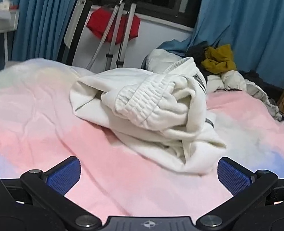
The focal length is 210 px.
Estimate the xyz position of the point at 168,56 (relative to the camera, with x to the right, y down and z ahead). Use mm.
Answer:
(167, -363, 1292)

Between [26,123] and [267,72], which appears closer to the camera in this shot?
[26,123]

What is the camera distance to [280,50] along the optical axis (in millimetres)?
1430

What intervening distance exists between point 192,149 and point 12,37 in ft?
5.864

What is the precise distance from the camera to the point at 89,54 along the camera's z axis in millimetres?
1543

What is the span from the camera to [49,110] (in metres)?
0.370

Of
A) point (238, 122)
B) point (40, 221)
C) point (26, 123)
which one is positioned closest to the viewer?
point (40, 221)

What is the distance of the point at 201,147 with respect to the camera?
336 mm

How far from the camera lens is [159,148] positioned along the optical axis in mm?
358

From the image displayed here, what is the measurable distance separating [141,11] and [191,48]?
21.69 inches

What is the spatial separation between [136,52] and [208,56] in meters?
0.585

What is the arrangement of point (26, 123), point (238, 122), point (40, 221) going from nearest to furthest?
point (40, 221) → point (26, 123) → point (238, 122)

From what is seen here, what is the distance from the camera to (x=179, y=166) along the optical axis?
1.107 feet

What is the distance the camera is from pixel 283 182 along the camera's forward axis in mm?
81

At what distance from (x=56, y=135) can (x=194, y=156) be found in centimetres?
22.7

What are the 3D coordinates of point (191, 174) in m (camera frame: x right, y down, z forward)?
(0.080, 0.097, 0.338)

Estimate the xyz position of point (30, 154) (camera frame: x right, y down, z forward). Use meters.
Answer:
(-0.162, 0.058, 0.278)

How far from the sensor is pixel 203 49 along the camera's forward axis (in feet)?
4.397

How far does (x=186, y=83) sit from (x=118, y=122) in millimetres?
132

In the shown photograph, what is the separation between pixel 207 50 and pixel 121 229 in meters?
1.408

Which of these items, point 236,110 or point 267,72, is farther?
point 267,72

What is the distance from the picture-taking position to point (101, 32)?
135.3cm

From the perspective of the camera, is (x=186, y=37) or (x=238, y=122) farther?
(x=186, y=37)
